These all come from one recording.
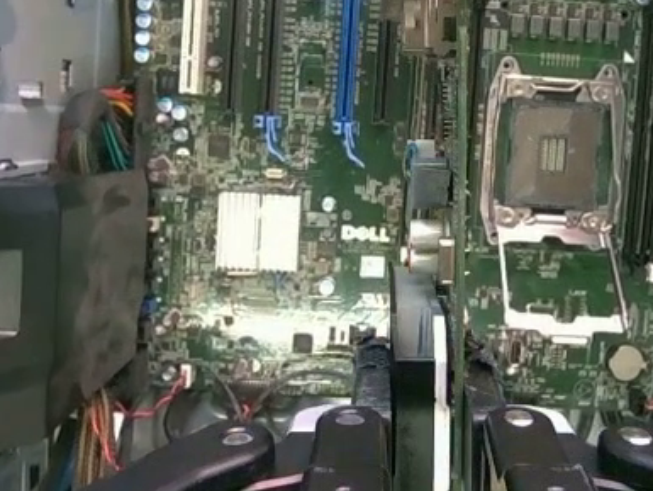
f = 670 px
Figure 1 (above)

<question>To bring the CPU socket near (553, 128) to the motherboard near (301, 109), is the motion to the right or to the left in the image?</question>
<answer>left</answer>
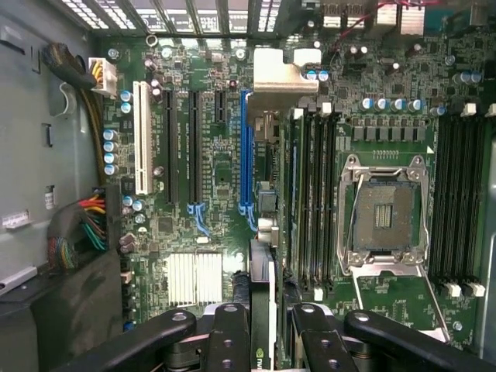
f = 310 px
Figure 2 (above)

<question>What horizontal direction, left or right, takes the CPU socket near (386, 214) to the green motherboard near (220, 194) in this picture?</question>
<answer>left</answer>
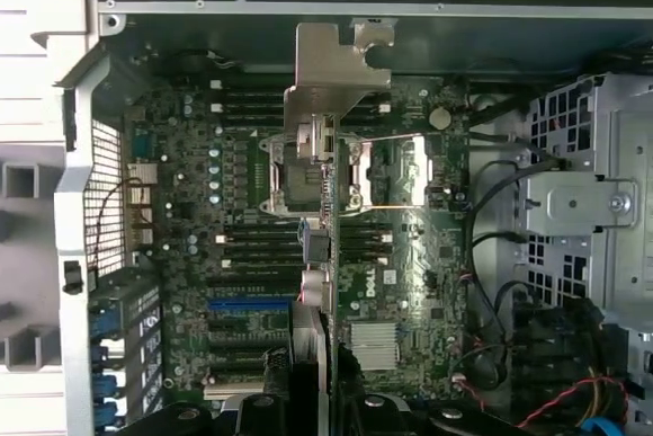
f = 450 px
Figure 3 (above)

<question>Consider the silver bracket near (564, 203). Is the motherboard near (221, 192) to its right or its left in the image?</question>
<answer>left</answer>
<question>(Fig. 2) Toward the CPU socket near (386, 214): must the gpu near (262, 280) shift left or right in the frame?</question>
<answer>right</answer>
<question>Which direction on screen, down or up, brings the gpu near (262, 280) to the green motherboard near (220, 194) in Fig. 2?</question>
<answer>up</answer>
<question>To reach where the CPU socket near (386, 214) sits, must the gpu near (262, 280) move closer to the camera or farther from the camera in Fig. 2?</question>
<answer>farther</answer>
